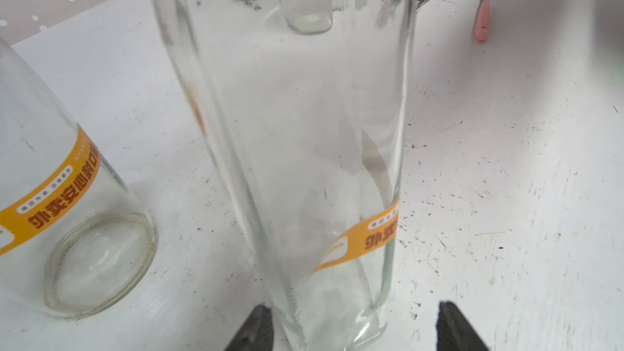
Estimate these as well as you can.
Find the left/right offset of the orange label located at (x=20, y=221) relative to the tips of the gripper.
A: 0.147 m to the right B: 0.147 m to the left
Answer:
B
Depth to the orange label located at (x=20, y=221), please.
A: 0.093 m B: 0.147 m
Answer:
B
